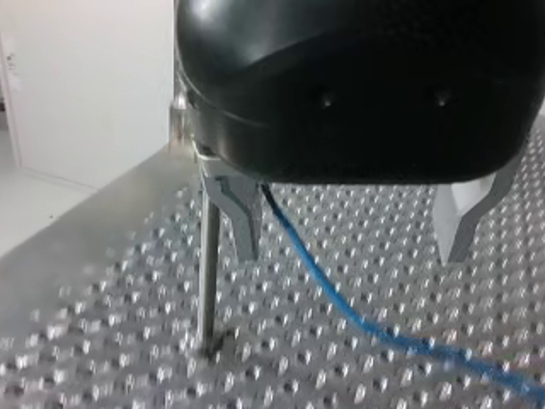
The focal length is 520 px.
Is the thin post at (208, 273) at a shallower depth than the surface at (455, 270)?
yes
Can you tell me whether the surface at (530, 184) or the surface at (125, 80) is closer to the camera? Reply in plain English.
Closer: the surface at (530, 184)
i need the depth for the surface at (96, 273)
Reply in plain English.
Roughly 30.4 cm from the viewpoint.
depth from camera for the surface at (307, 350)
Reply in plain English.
26.8 cm.
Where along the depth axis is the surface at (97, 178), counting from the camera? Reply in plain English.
163.8 cm from the camera.
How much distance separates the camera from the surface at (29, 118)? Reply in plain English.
It's roughly 160.9 cm from the lens.
